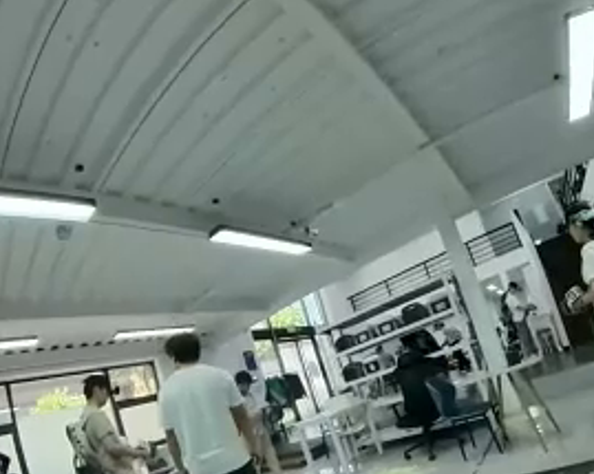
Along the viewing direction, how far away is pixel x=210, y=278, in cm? 443.6
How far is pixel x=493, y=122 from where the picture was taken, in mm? 2846
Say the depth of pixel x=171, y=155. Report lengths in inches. 99.8
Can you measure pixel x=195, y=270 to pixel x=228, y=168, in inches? 66.6
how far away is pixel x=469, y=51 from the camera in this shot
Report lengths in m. 2.124
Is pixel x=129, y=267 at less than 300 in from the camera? yes
